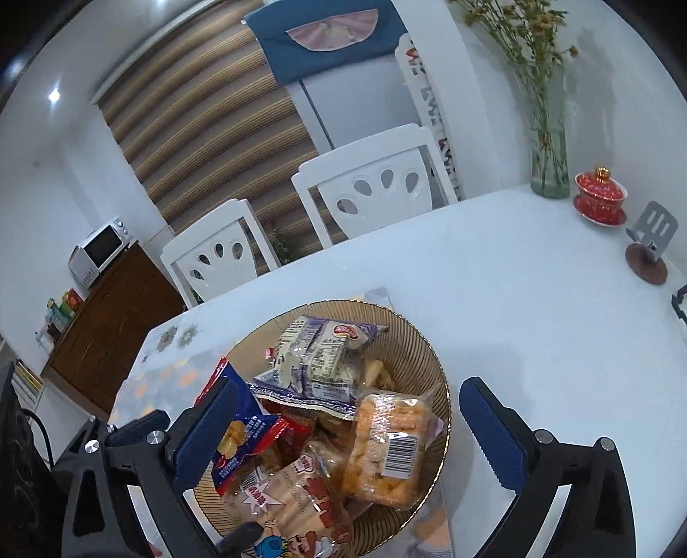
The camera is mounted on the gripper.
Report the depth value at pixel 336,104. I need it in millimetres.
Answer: approximately 777 mm
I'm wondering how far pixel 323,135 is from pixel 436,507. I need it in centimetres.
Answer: approximately 108 cm
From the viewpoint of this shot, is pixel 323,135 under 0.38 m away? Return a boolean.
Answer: false
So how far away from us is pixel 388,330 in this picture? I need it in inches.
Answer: approximately 10 in
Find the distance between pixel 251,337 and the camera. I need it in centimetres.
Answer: approximately 32 cm
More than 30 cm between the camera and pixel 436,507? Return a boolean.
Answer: false
